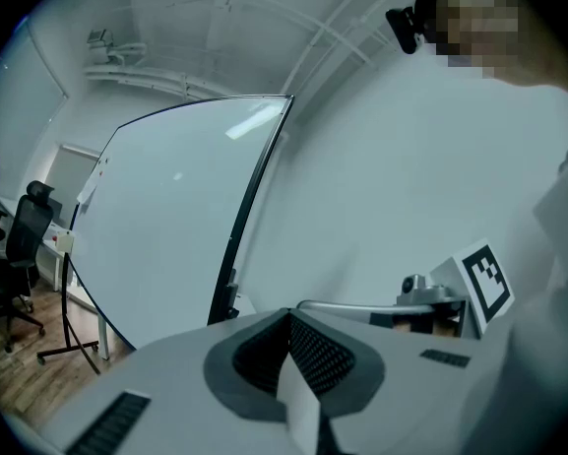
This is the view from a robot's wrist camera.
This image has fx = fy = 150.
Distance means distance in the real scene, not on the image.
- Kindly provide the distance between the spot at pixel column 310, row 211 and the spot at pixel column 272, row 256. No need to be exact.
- Roughly 0.6m.
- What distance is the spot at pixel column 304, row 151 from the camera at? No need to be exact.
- The camera is 1.7m from the spot at pixel column 304, row 151.
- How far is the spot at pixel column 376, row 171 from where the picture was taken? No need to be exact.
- Roughly 0.7m.
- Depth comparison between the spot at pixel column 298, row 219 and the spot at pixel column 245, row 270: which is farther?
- The spot at pixel column 245, row 270 is further.
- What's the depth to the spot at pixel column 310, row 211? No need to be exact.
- 1.1m from the camera.
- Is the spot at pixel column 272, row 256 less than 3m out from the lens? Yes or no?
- yes
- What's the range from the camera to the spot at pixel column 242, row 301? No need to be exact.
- Somewhere near 1.3m.
